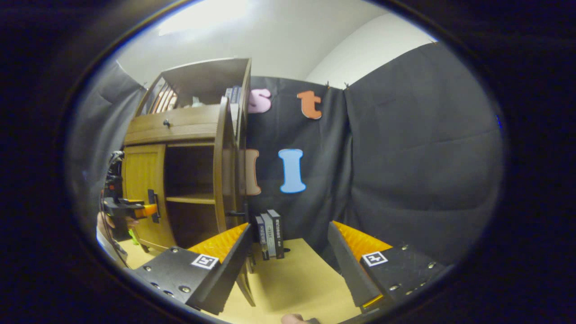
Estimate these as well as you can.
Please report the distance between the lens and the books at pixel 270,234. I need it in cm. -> About 59.8 cm.
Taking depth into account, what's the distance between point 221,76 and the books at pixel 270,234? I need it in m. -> About 1.043 m, straight-line.
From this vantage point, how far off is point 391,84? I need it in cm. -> Roughly 65.9 cm.
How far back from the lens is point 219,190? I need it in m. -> It's about 0.180 m away.
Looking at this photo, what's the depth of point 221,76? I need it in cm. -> It's 66.7 cm away.
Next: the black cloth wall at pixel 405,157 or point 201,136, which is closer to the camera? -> Point 201,136.
